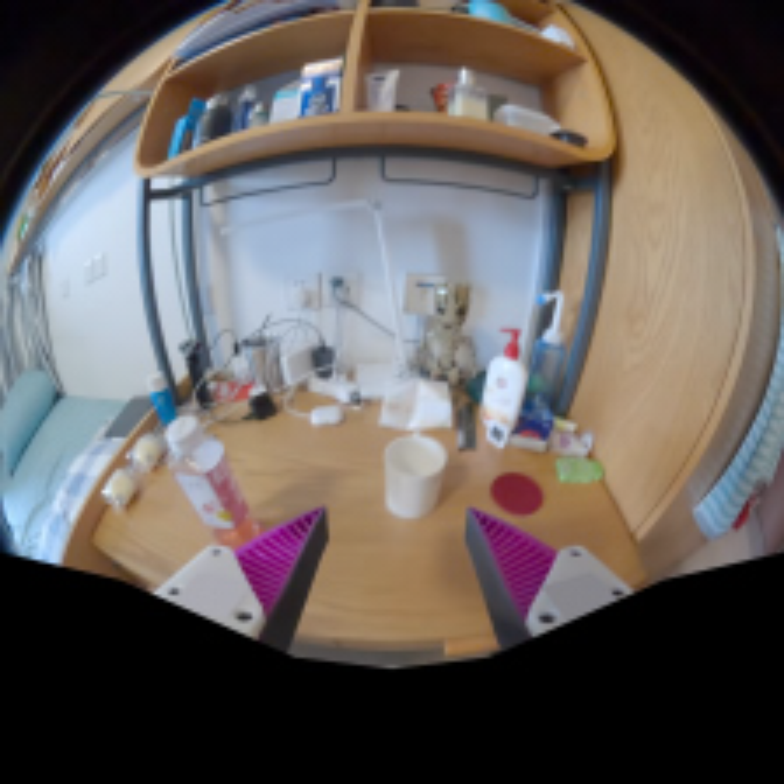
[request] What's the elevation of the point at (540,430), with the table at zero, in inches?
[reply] 0.8 inches
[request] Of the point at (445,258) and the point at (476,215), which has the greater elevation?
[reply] The point at (476,215)
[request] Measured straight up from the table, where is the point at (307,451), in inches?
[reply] 0.0 inches
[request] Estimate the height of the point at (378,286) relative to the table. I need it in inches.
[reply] 8.1 inches
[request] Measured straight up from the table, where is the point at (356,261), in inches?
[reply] 10.2 inches
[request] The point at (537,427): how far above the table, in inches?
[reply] 0.9 inches
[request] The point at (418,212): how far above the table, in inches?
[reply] 14.6 inches
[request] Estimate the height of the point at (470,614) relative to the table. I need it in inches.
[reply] 0.0 inches
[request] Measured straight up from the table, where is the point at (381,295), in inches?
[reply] 7.2 inches
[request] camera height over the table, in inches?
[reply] 13.9 inches
